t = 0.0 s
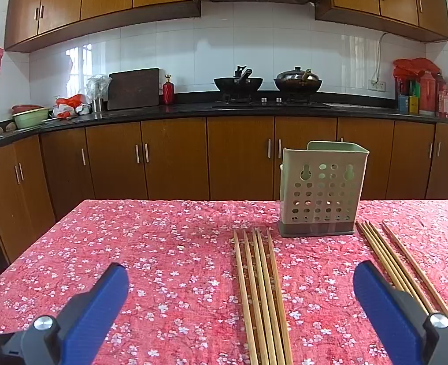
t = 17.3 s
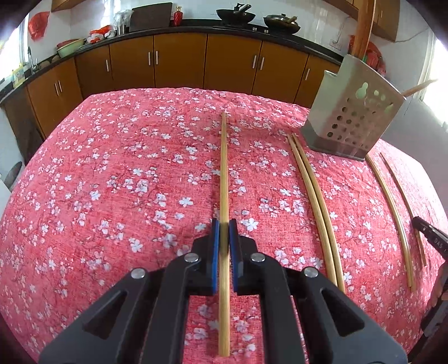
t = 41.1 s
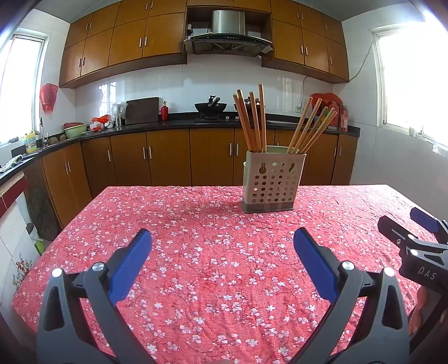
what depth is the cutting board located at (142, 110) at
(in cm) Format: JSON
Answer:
{"value_cm": 167}
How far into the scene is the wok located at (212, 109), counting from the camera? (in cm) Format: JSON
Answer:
{"value_cm": 148}
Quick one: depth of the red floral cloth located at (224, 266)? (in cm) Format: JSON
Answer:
{"value_cm": 24}
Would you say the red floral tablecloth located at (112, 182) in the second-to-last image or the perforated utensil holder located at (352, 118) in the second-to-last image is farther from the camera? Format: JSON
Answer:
{"value": "perforated utensil holder"}
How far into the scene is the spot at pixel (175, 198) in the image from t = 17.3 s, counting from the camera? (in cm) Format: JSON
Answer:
{"value_cm": 14}
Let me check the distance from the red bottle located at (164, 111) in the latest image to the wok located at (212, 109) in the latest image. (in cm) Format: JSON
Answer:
{"value_cm": 60}
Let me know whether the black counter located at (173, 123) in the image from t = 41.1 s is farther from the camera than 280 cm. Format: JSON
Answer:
{"value": false}
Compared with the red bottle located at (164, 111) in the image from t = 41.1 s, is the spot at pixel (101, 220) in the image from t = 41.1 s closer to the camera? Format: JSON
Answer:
{"value": true}
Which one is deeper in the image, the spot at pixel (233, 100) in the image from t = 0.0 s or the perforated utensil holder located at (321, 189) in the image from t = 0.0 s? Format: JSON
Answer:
{"value": "spot at pixel (233, 100) in the image from t = 0.0 s"}
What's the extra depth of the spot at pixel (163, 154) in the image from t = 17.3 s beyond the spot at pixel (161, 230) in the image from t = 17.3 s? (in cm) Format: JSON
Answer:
{"value_cm": 5}
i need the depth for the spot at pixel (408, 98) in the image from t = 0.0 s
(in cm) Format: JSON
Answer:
{"value_cm": 173}
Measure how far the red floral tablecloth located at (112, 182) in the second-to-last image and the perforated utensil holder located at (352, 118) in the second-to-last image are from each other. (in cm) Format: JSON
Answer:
{"value_cm": 29}
